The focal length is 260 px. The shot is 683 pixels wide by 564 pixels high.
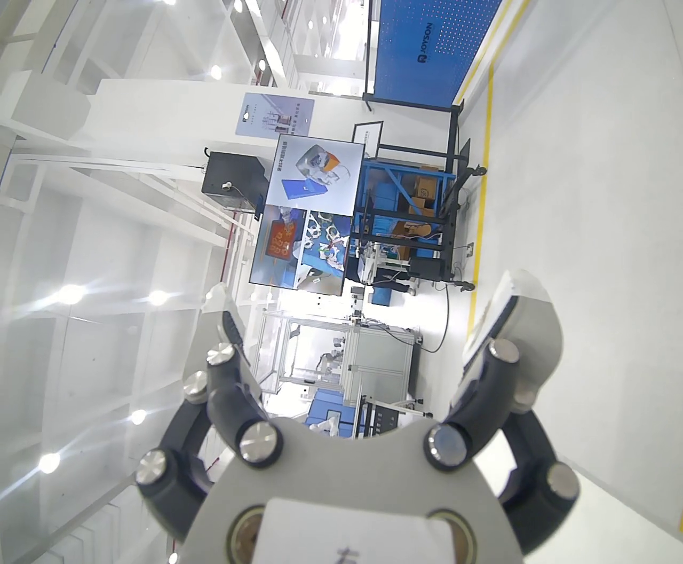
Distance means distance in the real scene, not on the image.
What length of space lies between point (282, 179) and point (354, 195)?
0.687 m

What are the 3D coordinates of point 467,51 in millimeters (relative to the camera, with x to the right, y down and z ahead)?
(1113, -1937, 2258)

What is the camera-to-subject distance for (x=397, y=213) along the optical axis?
7.905 feet

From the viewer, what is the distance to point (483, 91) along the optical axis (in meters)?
2.350

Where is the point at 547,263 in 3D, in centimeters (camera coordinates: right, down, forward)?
(100.7, -0.8, 125.3)

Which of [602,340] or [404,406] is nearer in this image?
[602,340]

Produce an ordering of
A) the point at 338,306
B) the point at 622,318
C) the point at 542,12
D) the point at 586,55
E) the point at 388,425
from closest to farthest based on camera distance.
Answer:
the point at 622,318 < the point at 586,55 < the point at 542,12 < the point at 388,425 < the point at 338,306

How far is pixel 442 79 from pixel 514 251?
2.094m

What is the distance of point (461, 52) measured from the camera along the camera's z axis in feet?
7.469

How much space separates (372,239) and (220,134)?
2.363 metres

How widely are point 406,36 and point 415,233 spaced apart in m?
1.868

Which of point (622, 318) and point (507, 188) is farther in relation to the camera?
point (507, 188)

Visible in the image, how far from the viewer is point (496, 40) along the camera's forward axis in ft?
7.148

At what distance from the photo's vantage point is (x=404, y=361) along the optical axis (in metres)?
3.323

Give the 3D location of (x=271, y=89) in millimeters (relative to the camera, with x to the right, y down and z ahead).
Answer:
(-911, -2189, 3153)

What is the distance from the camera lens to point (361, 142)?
253.9cm

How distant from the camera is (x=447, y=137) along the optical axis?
291.8cm

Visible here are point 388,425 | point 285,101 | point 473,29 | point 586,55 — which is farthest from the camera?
point 285,101

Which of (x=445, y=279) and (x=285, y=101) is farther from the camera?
(x=285, y=101)

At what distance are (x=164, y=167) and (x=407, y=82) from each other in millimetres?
3758

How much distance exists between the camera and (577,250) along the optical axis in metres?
1.071

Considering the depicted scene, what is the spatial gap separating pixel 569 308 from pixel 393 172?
87.34 inches

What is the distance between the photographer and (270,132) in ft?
10.038
